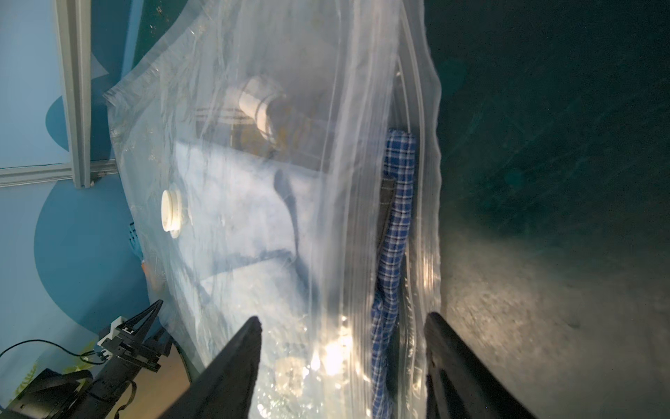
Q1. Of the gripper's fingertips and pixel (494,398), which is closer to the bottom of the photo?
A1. Pixel (494,398) is nearer the bottom of the photo than the gripper's fingertips.

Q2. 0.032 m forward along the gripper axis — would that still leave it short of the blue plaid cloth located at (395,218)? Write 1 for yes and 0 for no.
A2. 1

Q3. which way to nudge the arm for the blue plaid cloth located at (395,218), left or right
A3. The answer is right.

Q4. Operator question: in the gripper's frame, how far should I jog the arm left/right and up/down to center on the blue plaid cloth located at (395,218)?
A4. Go 0.033 m to the right and 0.024 m up.

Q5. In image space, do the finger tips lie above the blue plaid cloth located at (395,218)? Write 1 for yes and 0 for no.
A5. 0.

